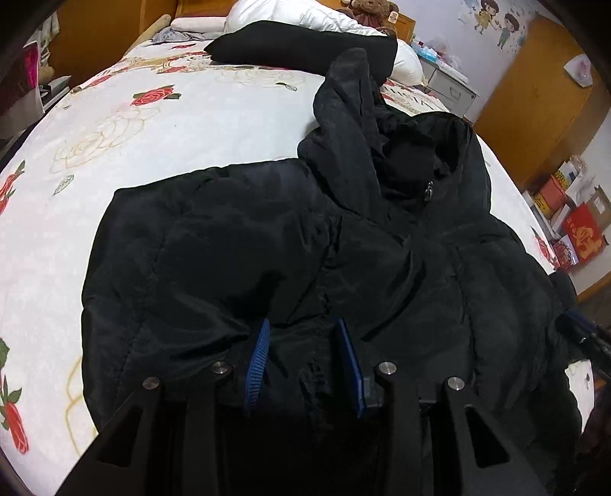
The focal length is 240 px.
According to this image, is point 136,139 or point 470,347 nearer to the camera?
point 470,347

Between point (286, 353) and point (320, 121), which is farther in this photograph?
point (320, 121)

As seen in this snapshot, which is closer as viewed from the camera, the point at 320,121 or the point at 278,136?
the point at 320,121

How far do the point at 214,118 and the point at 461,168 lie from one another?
0.329 m

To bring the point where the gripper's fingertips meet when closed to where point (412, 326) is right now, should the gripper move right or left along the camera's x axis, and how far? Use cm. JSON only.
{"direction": "right", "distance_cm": 5.8}

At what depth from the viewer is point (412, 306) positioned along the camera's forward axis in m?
0.116

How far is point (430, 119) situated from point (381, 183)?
193 millimetres

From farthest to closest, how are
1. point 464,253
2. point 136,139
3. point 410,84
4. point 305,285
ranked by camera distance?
1. point 410,84
2. point 136,139
3. point 464,253
4. point 305,285

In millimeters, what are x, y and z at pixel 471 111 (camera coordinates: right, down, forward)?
(1501, -1334, 1336)

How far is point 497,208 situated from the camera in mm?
350

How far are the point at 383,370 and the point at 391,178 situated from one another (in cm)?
17.1

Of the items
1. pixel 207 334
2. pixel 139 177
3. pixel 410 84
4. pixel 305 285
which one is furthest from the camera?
pixel 410 84

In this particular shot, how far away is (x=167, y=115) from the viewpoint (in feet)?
0.850

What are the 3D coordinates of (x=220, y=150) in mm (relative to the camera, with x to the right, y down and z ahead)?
(-91, -124, 231)

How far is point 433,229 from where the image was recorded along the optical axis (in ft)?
0.605

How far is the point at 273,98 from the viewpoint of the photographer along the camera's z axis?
1.100ft

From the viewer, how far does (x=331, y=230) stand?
134 mm

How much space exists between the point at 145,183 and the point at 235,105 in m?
0.206

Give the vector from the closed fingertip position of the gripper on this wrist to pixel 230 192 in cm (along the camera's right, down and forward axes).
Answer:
(-4.5, -7.8, 0.7)

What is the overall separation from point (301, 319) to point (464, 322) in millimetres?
99

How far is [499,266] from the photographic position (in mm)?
159

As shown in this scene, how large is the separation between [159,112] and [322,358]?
397 millimetres

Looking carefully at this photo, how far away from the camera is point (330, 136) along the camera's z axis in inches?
6.93

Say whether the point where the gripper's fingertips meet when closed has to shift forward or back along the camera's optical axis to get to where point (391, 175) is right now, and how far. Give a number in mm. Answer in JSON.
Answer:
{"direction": "forward", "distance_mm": 58}

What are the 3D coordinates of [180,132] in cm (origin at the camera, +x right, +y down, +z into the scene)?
(-15.6, -16.6, 23.9)

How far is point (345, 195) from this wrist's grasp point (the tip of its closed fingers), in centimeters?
9.8

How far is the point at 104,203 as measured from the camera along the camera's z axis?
16.5cm
